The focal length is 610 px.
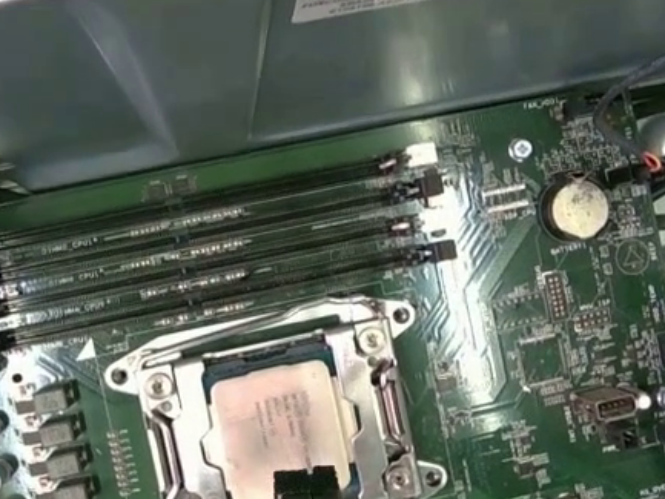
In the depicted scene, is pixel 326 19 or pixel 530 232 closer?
pixel 326 19

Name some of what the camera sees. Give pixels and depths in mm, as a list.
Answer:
- case wall [169, 66]: 107 mm
- cpu cover [386, 412]: 199 mm

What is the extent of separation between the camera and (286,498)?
0.458 feet

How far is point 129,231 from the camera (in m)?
0.190

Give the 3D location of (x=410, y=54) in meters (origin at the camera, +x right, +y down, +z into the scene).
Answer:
(0.016, -0.042, 0.132)

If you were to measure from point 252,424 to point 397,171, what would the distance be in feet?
0.304

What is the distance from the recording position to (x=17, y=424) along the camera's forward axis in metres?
0.185

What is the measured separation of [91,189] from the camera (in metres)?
0.189

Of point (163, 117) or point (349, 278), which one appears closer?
point (163, 117)

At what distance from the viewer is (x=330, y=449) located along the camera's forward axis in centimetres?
19.4

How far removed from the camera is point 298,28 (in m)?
0.102

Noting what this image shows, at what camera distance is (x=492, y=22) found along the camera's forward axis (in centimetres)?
12.2

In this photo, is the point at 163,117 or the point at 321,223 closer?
the point at 163,117

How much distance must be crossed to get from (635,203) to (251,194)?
13.4cm

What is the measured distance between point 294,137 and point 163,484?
0.117 meters

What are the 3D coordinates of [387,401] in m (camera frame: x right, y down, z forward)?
(0.018, 0.049, 0.199)

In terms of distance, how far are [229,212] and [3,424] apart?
3.90 inches

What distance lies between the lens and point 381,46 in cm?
12.3
